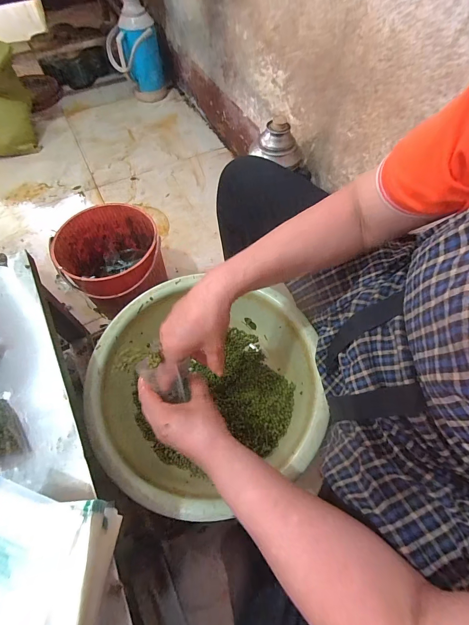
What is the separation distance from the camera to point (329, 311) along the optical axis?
0.474m

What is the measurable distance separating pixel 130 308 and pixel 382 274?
0.419 metres

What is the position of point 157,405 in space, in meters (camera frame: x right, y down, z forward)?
(-0.093, 0.111, 0.356)

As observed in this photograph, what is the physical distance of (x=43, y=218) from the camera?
1194 mm

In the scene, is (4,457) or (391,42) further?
(391,42)

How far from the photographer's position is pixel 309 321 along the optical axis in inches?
20.43

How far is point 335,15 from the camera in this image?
2.138 feet

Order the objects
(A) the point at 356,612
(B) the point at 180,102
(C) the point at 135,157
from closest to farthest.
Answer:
(A) the point at 356,612
(C) the point at 135,157
(B) the point at 180,102

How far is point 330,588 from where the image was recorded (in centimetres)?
23.6

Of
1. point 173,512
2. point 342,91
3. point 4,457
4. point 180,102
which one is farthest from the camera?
point 180,102

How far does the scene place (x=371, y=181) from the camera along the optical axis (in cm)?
32.8

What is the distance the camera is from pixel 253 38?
92.7 cm

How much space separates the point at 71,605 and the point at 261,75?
1.256 m

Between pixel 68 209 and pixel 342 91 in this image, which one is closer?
pixel 342 91

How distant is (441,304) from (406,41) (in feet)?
1.991

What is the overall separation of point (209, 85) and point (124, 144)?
20.21 inches

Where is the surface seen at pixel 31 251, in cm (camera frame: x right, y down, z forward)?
(-78.0, -23.6, 114.8)

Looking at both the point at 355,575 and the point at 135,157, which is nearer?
the point at 355,575

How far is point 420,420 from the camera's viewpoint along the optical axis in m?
0.323

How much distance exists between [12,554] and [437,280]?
0.410m

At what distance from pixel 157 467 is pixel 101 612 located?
0.685ft

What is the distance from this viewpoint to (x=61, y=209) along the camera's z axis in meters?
1.227

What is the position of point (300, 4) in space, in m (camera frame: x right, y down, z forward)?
(0.161, -0.753, 0.730)
